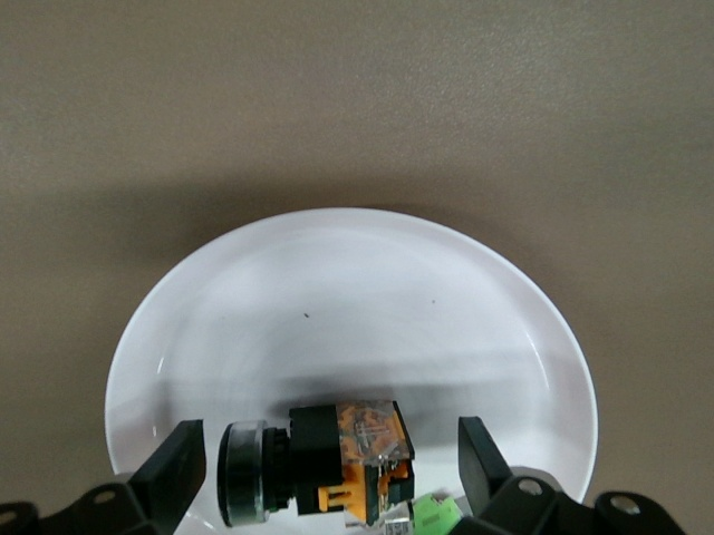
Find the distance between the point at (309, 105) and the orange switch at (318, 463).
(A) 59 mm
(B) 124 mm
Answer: (B) 124 mm
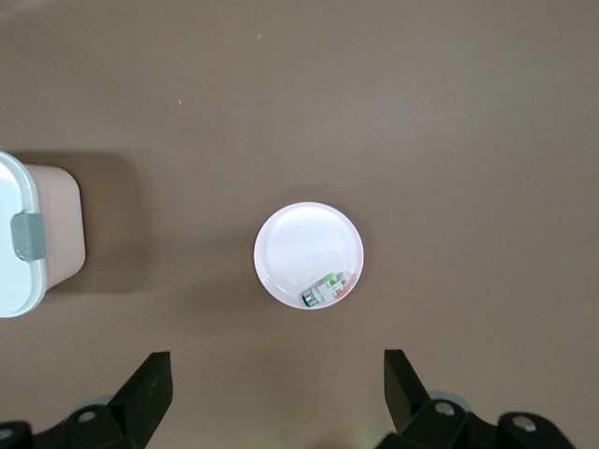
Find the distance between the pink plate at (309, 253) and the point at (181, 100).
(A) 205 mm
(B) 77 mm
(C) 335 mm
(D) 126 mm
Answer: (C) 335 mm
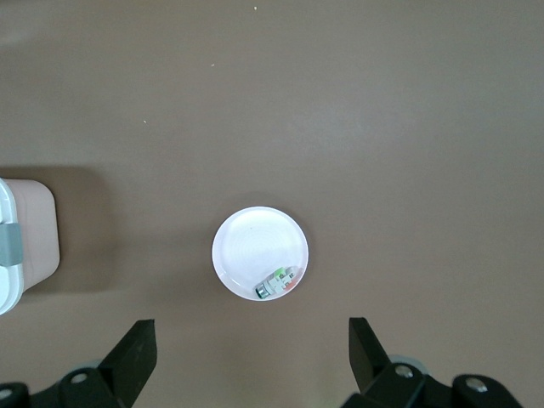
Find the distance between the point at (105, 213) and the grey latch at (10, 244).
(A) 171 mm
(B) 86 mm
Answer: (A) 171 mm
